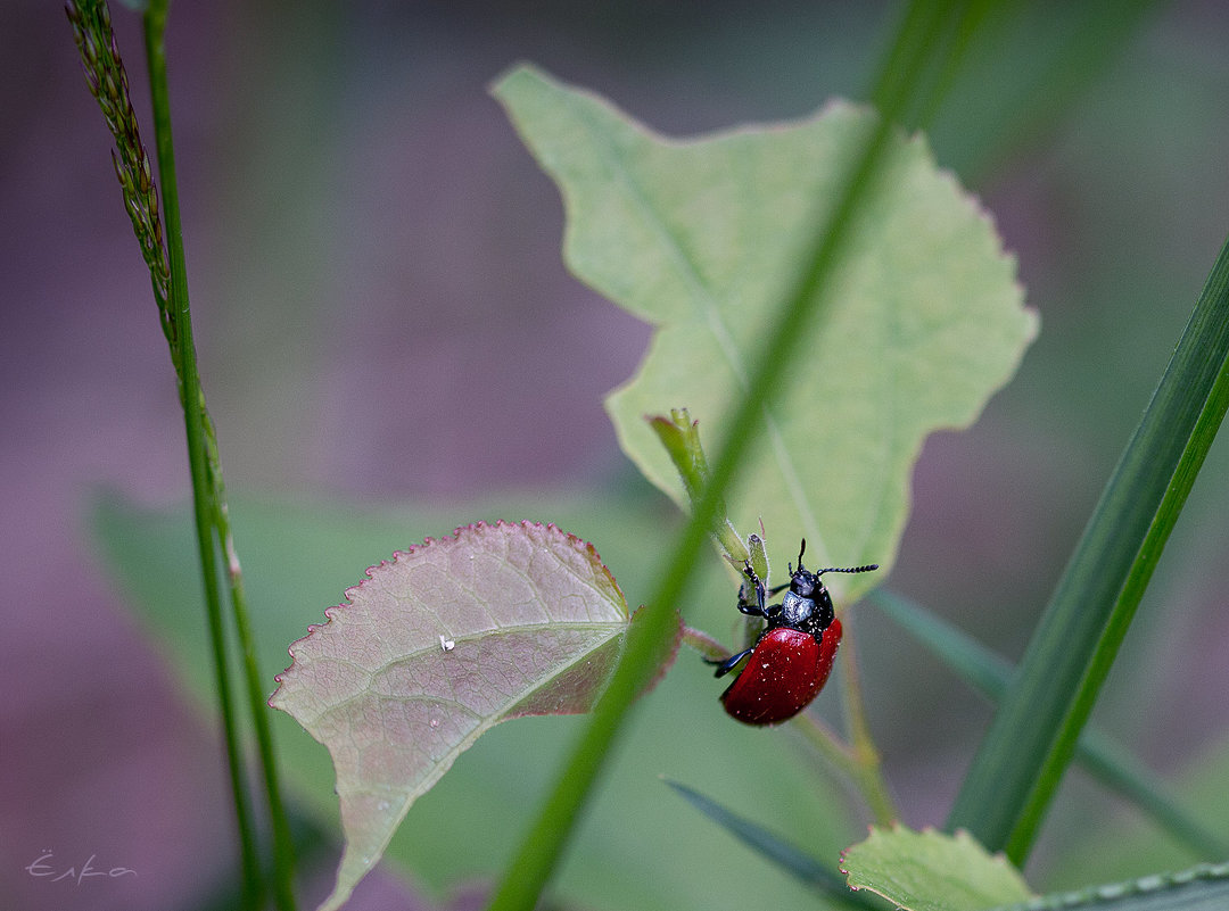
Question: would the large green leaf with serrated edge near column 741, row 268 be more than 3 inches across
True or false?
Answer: False

